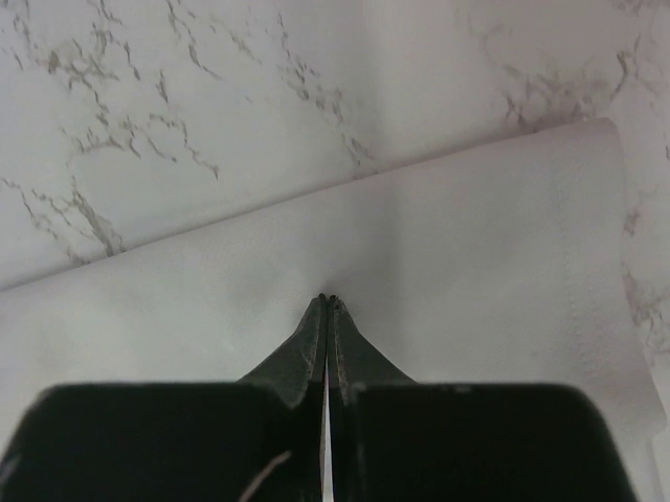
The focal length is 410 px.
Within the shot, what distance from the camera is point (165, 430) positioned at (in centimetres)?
3.2

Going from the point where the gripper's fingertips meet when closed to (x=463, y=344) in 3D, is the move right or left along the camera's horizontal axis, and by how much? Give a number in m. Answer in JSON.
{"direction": "right", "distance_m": 0.050}

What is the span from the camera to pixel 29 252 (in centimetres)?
15.7

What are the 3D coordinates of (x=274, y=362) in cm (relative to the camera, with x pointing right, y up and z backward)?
(-1.3, -2.4, -8.9)

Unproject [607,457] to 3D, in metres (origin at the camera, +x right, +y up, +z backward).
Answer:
(0.021, -0.016, -0.031)

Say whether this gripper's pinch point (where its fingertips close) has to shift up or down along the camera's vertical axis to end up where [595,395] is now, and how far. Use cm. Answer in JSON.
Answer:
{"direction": "down", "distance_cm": 3.2}

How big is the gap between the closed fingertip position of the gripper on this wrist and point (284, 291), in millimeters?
17

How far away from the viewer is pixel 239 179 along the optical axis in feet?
0.480

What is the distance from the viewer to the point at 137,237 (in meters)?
0.153

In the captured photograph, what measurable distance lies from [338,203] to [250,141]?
38 mm

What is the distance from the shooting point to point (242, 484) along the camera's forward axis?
0.030 m

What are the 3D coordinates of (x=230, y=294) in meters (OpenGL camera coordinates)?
(-0.038, -0.016, -0.152)

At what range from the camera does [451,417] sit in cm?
3.2

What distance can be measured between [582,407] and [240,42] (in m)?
0.143

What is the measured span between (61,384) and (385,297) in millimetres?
136

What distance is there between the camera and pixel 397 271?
146mm

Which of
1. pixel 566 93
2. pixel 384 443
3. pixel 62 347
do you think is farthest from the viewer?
pixel 62 347

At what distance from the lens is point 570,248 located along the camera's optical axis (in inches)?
5.51

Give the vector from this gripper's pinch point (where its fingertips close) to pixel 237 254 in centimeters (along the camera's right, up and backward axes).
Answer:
(-3.3, 2.0, 0.0)

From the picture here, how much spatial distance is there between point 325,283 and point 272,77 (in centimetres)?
7.4

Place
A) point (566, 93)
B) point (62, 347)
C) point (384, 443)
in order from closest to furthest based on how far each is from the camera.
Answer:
point (384, 443), point (566, 93), point (62, 347)

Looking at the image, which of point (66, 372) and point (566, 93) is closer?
point (566, 93)

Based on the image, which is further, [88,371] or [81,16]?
[88,371]

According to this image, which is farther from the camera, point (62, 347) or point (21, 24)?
point (62, 347)

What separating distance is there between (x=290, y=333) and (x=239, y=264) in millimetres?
32

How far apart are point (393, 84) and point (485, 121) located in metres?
0.033

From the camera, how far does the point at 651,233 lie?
0.460 feet
